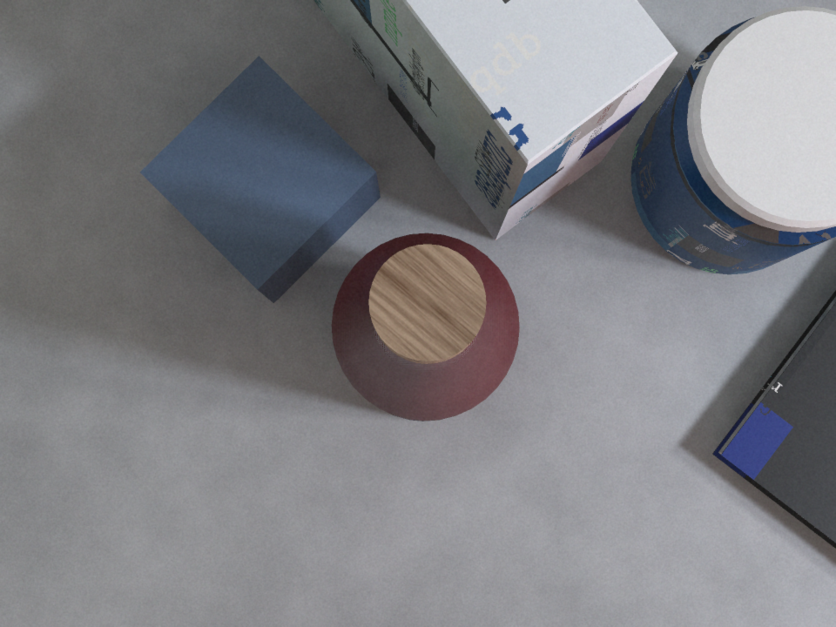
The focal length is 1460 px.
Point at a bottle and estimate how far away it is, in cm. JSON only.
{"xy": [425, 326], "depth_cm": 37.2}
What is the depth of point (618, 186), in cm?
60.8
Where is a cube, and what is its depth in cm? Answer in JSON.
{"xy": [265, 179], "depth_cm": 54.5}
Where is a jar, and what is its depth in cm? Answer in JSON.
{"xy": [745, 147], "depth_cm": 48.0}
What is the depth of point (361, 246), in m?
0.606
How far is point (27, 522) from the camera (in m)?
0.597
